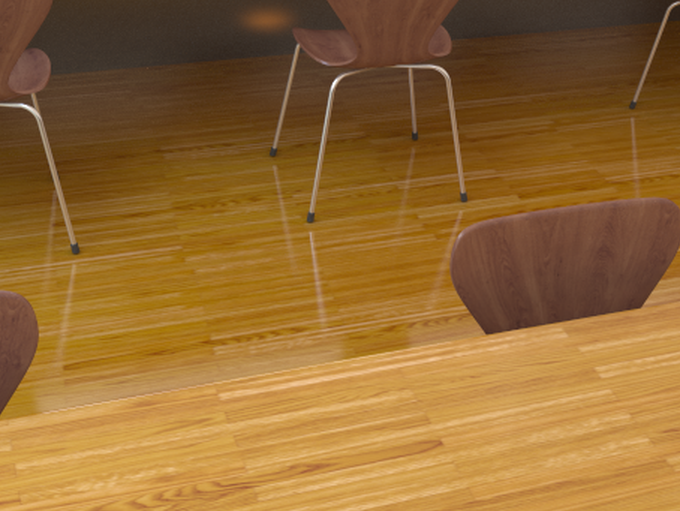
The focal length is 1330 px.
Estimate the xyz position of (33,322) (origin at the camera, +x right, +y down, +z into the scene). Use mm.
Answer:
(-395, 85, 1776)

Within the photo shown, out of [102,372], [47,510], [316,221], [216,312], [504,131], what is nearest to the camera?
[47,510]

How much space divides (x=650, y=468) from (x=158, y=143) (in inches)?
88.7

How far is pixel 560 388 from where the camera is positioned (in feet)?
5.76

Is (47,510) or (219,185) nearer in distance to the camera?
(47,510)

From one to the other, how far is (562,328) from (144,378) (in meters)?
1.14

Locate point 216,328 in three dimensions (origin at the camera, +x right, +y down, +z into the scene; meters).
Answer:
(-0.26, 0.15, 2.90)

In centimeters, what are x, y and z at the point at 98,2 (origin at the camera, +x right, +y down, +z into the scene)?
(-71, -74, 390)

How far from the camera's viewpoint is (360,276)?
3091 millimetres

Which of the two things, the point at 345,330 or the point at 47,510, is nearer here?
the point at 47,510

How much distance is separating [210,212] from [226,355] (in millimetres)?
597

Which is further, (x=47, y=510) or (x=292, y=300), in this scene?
(x=292, y=300)

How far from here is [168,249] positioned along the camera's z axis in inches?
125

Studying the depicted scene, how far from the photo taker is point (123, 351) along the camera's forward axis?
2.83 meters

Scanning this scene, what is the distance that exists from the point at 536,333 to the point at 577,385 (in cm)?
12

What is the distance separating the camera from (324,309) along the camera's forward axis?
2974 millimetres

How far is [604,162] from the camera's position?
3.61m

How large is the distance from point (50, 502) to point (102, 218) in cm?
178

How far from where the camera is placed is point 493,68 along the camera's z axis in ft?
13.6

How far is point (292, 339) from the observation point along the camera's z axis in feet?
9.44

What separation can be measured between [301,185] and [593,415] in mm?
1835

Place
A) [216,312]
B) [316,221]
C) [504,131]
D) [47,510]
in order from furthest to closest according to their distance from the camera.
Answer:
[504,131], [316,221], [216,312], [47,510]

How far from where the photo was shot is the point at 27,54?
3.14 meters
